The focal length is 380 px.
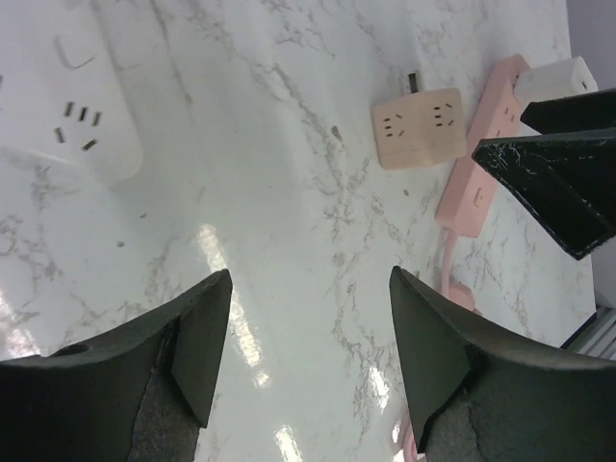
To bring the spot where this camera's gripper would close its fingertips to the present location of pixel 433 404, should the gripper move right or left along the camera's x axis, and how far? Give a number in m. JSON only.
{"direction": "right", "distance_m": 0.032}

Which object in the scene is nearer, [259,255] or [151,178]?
[151,178]

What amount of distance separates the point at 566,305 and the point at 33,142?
640 millimetres

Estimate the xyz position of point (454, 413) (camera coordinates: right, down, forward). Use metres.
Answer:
(0.031, 0.039, 0.081)

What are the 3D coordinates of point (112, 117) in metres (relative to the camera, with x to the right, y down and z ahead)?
(-0.108, -0.061, 0.201)

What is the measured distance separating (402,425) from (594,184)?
304 mm

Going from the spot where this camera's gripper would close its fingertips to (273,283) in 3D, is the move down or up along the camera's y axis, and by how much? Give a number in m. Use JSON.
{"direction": "down", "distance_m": 0.022}

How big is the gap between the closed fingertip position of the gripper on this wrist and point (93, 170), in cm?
14.0

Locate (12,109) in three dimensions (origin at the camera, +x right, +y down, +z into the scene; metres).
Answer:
(-0.145, -0.059, 0.180)

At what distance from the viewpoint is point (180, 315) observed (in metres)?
0.096

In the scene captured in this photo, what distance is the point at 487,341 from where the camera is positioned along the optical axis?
0.259ft

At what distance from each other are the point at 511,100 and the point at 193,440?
42.4 centimetres

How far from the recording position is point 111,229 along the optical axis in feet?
0.771

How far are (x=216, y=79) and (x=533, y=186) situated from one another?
212 millimetres

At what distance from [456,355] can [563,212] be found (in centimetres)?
16.0

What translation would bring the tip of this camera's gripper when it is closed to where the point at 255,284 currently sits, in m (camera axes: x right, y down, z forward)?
(-0.043, 0.021, 0.139)

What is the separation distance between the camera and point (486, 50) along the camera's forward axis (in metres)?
0.409

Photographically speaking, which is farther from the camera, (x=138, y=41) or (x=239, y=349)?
(x=239, y=349)

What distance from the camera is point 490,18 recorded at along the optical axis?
0.408 meters

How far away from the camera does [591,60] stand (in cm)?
53.0

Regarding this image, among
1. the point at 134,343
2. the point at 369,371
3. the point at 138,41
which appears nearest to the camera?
the point at 134,343

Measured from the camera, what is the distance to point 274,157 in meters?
0.289

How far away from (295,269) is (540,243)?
36.7 centimetres

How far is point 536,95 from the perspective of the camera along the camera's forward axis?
379mm

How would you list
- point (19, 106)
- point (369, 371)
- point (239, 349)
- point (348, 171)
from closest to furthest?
point (19, 106)
point (239, 349)
point (348, 171)
point (369, 371)

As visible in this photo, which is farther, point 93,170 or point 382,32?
point 382,32

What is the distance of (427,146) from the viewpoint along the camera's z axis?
0.958ft
